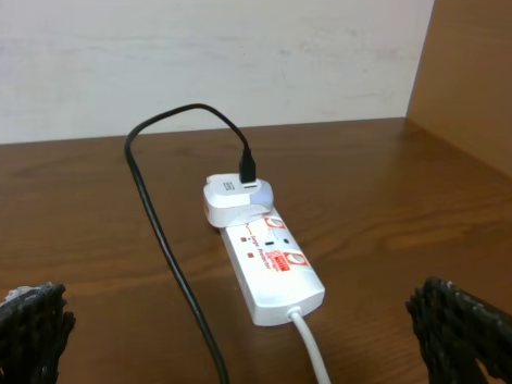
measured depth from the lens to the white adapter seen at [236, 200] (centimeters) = 34.9
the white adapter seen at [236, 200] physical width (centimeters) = 6.8
